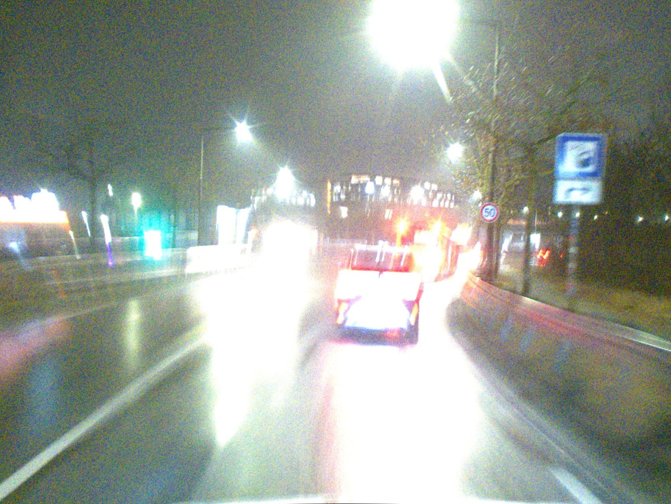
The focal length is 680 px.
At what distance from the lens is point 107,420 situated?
6166 mm

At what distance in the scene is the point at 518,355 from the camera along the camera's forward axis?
999 centimetres

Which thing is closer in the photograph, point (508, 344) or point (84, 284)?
point (508, 344)

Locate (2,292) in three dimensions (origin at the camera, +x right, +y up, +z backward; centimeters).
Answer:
(-920, -105, -1878)

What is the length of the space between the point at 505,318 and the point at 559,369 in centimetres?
609

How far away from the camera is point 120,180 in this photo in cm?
2578

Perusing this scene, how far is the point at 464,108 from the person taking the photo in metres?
13.5

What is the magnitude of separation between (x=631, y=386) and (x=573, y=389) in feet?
2.16

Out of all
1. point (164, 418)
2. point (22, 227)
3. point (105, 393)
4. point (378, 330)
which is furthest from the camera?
point (22, 227)

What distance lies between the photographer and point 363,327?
12.5 m

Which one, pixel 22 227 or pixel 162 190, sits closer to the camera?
pixel 162 190

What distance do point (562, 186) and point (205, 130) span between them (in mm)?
36648

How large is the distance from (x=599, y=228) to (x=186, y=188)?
104 feet

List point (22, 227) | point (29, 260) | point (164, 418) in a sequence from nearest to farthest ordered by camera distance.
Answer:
point (164, 418), point (29, 260), point (22, 227)

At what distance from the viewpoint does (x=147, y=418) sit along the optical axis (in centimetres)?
627

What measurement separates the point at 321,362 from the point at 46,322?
6621 millimetres

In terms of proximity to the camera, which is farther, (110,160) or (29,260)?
(29,260)

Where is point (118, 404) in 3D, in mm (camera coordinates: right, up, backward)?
(-2160, -1446, -6760)

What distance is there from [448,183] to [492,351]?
11.7 meters

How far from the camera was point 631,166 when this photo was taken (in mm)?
9333

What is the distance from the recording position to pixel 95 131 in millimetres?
25729

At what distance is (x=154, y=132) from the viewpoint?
2595 centimetres

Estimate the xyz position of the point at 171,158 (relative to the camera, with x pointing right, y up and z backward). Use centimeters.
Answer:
(-928, 506, -3840)
